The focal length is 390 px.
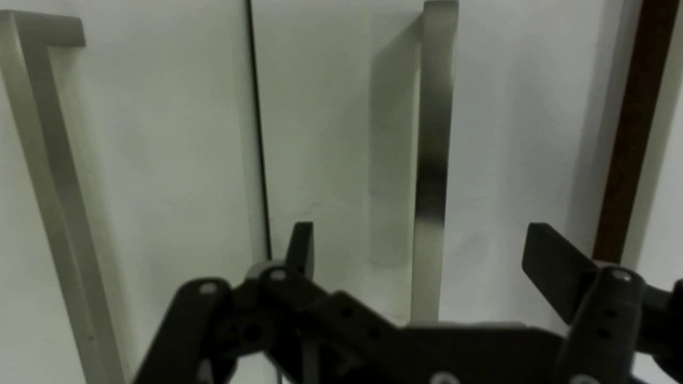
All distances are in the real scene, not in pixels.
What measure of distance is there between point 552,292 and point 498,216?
53 millimetres

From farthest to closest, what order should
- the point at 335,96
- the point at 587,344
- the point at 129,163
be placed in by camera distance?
1. the point at 129,163
2. the point at 335,96
3. the point at 587,344

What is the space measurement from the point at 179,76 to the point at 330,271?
0.12 m

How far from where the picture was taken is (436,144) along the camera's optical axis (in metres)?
0.15

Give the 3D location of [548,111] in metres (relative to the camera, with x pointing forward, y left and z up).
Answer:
(0.168, -0.088, 0.035)

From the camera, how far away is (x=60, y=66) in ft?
0.58

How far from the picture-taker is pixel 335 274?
0.20 meters

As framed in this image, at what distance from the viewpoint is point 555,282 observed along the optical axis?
0.447 ft

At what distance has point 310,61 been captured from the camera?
0.570 feet

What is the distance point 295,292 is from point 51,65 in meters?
0.16

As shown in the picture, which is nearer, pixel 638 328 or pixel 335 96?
pixel 638 328

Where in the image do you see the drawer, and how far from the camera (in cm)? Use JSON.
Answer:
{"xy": [331, 133], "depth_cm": 18.2}

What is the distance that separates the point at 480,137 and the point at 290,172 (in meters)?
0.09

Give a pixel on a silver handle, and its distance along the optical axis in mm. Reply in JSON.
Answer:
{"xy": [437, 101], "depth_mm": 144}

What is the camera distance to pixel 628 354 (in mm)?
78

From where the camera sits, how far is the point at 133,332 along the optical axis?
9.15 inches

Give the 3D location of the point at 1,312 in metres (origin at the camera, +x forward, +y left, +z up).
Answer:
(0.248, 0.217, -0.075)

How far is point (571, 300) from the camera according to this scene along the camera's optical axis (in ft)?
0.42

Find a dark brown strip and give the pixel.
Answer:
(635, 133)

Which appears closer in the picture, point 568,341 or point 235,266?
point 568,341
